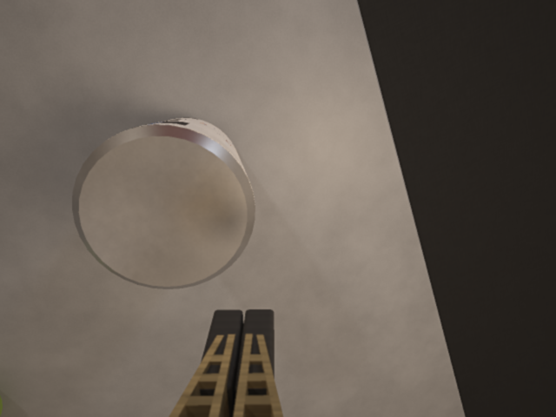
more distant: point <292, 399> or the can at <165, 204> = Point <292, 399>
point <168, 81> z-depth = 0.20 m
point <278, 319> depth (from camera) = 0.28 m
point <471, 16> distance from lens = 1.14 m
